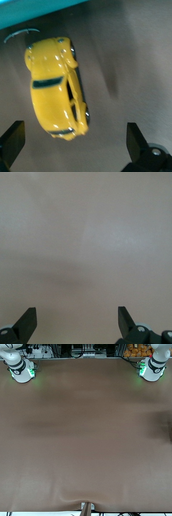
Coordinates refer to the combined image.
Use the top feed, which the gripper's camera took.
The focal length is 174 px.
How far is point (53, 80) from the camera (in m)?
0.157
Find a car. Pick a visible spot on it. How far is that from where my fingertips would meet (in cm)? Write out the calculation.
Where the fingertips would meet: at (75, 132), depth ≈ 16.4 cm
Car: at (56, 87), depth ≈ 15.3 cm
Ahead = object depth - fingertip depth = 15.3 - 16.4 = -1.1 cm
Right of the fingertips ≈ -1.6 cm
Down from the fingertips ≈ -4.4 cm
Distance = √(ahead² + right² + down²) = √((-1.1)² + (-1.6)² + (-4.4)²) = 4.8 cm
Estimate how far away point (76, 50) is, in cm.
18.3
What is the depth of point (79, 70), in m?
0.188
